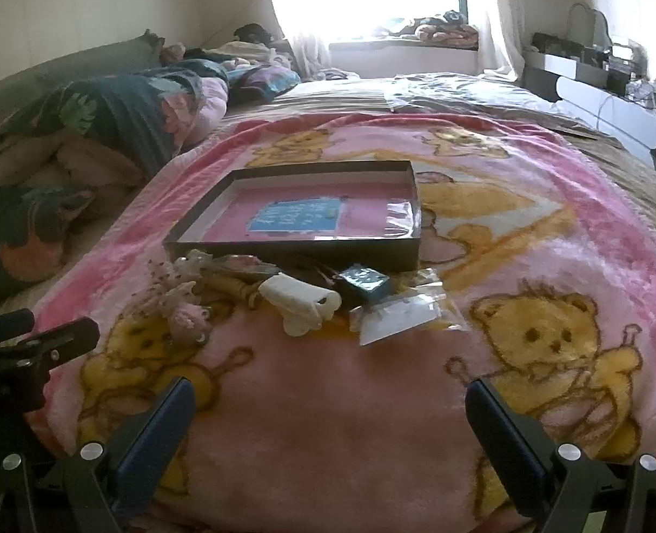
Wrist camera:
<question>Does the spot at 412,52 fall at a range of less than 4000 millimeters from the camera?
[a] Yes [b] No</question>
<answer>a</answer>
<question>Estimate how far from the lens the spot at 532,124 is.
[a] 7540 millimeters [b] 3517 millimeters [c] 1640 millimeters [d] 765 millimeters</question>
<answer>d</answer>
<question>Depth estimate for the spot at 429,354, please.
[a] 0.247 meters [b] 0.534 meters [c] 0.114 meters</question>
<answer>a</answer>
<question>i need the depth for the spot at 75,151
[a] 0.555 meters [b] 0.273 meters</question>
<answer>a</answer>
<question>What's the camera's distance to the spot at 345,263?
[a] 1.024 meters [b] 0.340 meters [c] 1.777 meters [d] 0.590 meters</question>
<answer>b</answer>
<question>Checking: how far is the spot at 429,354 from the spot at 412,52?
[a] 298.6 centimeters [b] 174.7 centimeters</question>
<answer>a</answer>
